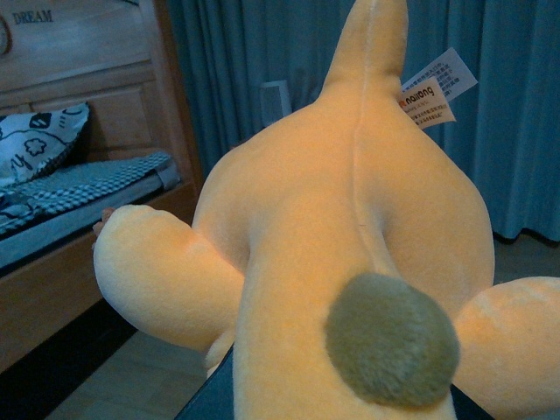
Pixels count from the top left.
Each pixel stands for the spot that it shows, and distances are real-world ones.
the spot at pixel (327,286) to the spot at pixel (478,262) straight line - 7.8 centimetres.
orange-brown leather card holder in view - No.
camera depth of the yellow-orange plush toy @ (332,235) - 7.4 centimetres.
